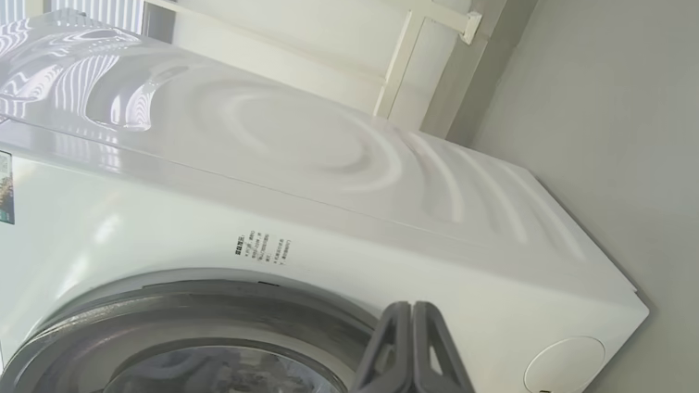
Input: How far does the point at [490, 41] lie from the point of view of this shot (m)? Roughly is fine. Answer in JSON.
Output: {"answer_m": 1.14}
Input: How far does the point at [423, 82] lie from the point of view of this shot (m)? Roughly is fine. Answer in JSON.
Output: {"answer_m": 1.34}
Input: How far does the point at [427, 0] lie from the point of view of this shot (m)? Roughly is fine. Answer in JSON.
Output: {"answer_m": 1.20}
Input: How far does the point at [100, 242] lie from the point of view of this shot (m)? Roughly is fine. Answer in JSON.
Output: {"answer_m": 0.42}
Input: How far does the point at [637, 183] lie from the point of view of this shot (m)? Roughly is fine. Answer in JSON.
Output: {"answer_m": 0.63}
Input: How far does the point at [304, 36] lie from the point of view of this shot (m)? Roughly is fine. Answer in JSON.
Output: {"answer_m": 1.28}
